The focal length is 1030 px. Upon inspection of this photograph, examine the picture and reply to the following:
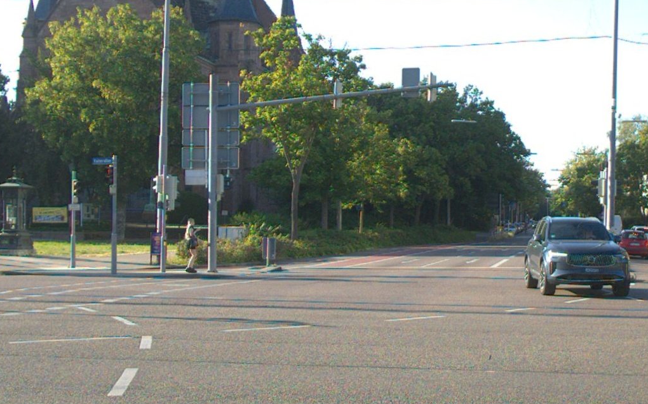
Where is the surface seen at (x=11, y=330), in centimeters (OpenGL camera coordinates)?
(-411, -163, -1402)

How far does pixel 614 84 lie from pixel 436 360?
22200 millimetres

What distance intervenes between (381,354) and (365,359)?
15.9 inches

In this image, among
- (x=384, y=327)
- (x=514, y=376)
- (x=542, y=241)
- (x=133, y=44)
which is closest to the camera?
(x=514, y=376)

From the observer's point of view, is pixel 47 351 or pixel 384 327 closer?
pixel 47 351

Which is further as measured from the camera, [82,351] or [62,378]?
[82,351]

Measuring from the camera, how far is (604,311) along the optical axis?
60.7 ft

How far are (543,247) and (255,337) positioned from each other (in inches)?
460

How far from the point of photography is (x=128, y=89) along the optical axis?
6475 centimetres

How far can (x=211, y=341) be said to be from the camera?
1282 cm

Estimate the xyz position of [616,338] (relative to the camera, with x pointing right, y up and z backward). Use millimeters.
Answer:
(3924, -1748, -13475)

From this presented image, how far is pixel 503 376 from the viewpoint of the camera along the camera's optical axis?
385 inches

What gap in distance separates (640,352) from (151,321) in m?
7.31

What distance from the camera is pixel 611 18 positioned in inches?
1222

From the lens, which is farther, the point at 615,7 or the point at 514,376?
the point at 615,7

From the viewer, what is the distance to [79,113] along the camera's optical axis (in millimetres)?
75269

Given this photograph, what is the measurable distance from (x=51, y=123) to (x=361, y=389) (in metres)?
61.3

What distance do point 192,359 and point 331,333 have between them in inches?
119

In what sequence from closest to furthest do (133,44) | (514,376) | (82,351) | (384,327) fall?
(514,376) < (82,351) < (384,327) < (133,44)

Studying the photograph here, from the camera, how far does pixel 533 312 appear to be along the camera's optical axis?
18004 millimetres

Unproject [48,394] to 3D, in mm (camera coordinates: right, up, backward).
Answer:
(-2324, -1563, -8951)

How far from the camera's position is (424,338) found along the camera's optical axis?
43.4ft

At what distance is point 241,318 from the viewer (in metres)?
16.2
